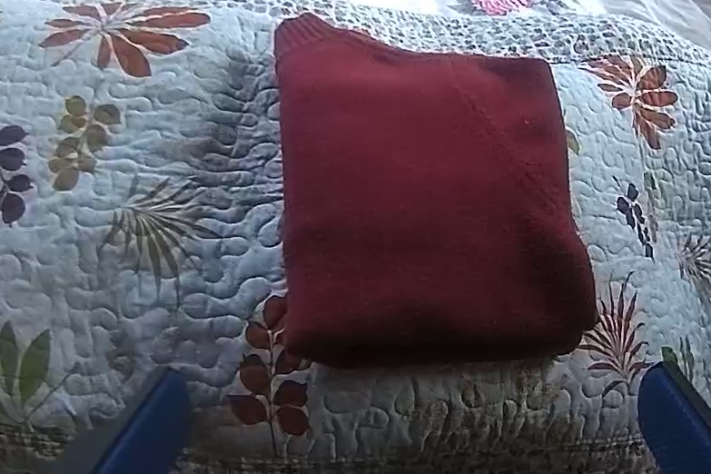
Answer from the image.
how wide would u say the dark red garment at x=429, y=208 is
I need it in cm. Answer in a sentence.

The physical width of the dark red garment at x=429, y=208 comes out to 21.8 cm.

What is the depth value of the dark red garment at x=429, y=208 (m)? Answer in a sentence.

From the lens, the dark red garment at x=429, y=208 is about 0.404 m away.

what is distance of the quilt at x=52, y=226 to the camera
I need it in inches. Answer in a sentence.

From the lens, the quilt at x=52, y=226 is about 15.1 in away.

